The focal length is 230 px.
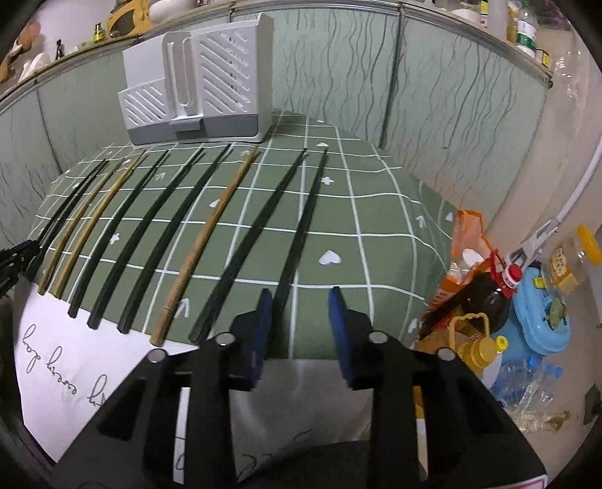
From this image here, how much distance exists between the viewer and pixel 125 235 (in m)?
0.167

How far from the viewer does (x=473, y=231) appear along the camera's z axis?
48.9cm

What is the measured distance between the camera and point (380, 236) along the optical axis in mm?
180

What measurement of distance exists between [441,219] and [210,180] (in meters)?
0.279

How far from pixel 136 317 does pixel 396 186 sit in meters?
0.257

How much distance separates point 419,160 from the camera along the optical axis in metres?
0.533

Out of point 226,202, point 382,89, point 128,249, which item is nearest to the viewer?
point 128,249

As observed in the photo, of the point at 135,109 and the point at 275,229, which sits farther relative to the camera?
the point at 135,109

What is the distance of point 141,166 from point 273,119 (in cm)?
23.2

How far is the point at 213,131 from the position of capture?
27.9 cm

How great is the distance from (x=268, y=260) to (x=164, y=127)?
10.96 inches

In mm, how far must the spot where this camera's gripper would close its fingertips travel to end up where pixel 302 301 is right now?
11

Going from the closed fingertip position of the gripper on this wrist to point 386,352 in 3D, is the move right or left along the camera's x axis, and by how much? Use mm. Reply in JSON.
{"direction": "right", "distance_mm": 30}

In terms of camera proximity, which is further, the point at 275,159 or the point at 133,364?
the point at 275,159

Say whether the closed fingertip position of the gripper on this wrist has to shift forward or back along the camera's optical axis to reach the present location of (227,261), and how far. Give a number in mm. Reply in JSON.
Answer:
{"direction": "forward", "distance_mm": 28}

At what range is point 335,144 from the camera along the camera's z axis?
0.304 meters

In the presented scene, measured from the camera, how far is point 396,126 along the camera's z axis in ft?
1.627

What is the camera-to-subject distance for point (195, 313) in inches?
5.13

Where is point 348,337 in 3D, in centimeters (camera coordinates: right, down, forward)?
(1.9, 3.7, 8.1)

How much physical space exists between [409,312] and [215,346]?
0.481 feet

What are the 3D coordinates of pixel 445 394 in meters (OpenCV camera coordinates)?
(0.044, 0.046, 0.048)

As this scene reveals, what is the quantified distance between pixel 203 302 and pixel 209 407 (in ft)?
0.313

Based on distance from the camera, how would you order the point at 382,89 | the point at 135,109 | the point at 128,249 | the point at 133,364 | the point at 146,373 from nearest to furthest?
the point at 146,373 < the point at 133,364 < the point at 128,249 < the point at 135,109 < the point at 382,89

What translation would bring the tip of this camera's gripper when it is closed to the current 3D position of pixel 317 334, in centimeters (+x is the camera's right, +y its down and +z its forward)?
(1.0, 1.8, -0.4)

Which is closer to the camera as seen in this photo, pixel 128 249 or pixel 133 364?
pixel 133 364

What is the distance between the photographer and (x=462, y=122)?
41.2 centimetres

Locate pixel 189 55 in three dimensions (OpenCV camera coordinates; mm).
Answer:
(-138, -234, 197)
